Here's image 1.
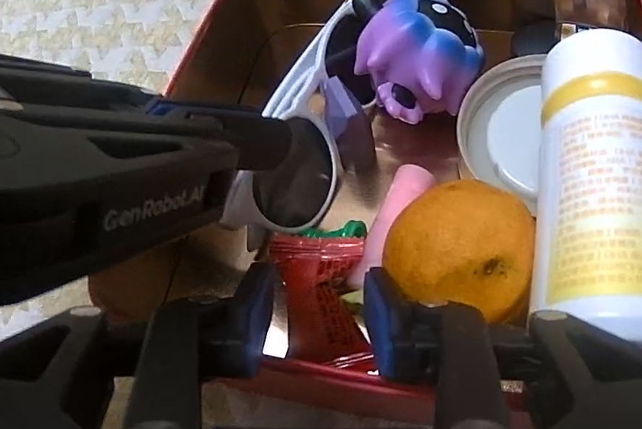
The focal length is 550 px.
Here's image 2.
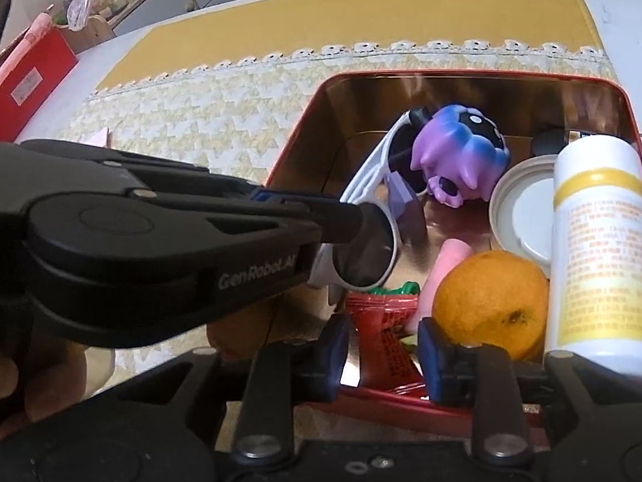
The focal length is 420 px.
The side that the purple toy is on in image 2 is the right.
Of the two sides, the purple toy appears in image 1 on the right.
